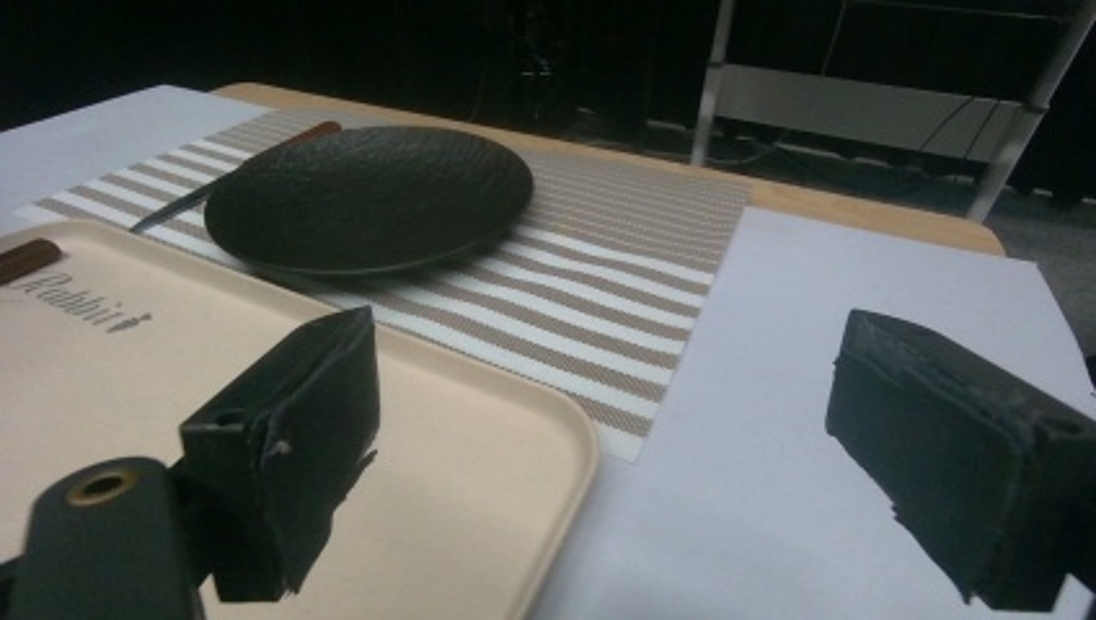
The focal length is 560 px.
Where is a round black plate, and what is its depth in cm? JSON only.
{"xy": [370, 200], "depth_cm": 38.8}
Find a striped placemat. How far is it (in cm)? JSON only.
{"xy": [569, 306], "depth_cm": 31.1}
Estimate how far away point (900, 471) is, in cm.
7.8
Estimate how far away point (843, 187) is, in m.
1.851
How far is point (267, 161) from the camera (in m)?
0.405
